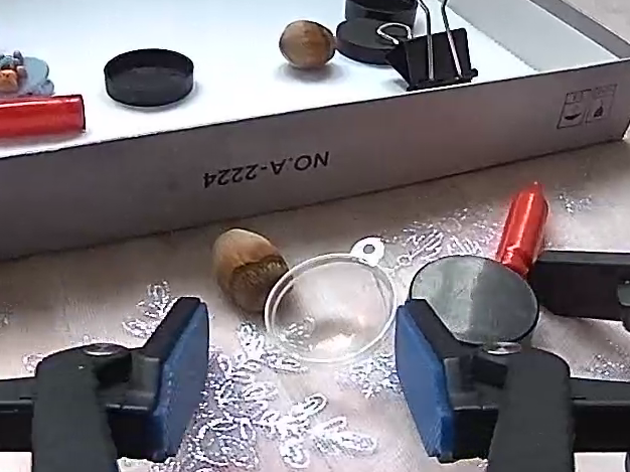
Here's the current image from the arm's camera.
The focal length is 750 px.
For the nut, the stationary target, which direction must the white cardboard tray at [71, 195] be moved horizontally in the image?
right
On the screen, to get to the black round cap at [476, 301], which vertical direction does the white cardboard tray at [71, 195] need to take?
down
Direction in the image for moving the nut to the white cardboard tray at [71, 195]? Answer up or down.
down
Which way, left or right, should the acorn be dragged across the image to reach the black lid?
left
If you start at the black round cap at [476, 301] and move toward the black lid in the picture, do you go down or up?
up
The white cardboard tray at [71, 195]: which way does the black round cap at [476, 301] have to move to get there, right or left?
left
With respect to the white cardboard tray at [71, 195], where is the nut in depth from the camera: closer or farther?
farther
